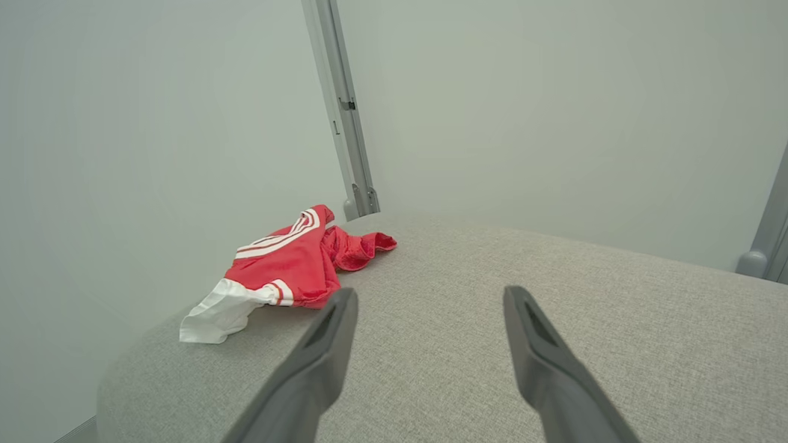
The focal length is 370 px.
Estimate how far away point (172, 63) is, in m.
0.68
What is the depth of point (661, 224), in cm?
71.0
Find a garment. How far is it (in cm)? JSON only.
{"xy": [305, 266], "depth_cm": 43.6}
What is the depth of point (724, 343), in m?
0.29
